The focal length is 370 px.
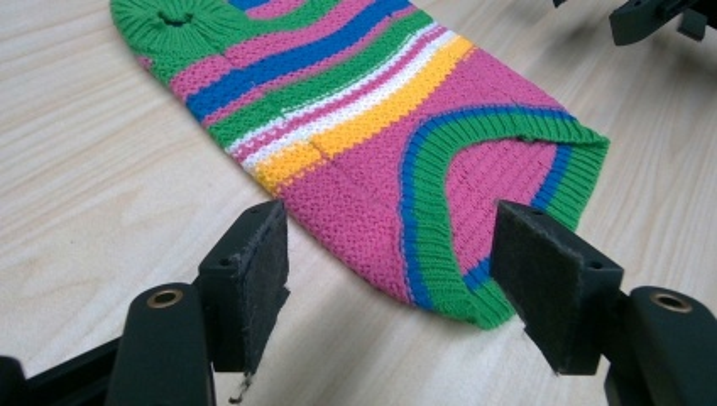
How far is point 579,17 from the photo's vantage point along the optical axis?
0.948 feet

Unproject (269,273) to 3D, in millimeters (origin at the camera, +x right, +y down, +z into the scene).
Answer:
(-21, 16, 85)

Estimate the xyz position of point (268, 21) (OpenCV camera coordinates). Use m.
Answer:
(-0.051, -0.103, 0.207)

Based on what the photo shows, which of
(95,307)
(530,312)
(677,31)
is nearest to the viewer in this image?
(530,312)

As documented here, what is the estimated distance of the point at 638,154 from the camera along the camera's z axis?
0.711ft

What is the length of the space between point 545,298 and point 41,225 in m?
0.169

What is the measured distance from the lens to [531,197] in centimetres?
18.0

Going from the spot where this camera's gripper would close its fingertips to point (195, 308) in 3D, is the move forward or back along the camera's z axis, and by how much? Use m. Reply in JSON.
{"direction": "back", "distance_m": 0.050}

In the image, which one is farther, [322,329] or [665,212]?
[665,212]

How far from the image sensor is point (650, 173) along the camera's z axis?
0.210 m

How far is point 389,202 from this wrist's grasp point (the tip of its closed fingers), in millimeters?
47

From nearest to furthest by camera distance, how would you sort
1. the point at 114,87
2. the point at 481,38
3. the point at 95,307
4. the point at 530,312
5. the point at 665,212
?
the point at 530,312 < the point at 95,307 < the point at 114,87 < the point at 665,212 < the point at 481,38

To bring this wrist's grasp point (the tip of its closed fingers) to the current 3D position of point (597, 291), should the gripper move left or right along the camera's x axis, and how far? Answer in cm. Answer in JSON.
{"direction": "right", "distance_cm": 3.5}

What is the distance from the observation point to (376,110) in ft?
0.615

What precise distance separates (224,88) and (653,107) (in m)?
0.272

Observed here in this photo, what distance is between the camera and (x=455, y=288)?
0.465 feet

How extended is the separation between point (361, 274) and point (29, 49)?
0.633 ft

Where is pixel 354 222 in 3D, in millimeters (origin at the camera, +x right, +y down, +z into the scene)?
(-2, 8, 152)

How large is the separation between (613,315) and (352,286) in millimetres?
93

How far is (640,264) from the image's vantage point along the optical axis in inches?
6.88

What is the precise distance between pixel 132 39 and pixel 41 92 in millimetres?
47

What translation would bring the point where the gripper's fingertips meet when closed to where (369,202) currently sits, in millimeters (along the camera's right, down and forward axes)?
(-5, -8, 44)

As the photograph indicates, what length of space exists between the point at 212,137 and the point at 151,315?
0.122 metres

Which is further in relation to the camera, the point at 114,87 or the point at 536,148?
the point at 536,148

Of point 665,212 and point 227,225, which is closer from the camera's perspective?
point 227,225

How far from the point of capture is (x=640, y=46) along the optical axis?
11.12 inches

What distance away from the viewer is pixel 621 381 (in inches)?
2.49
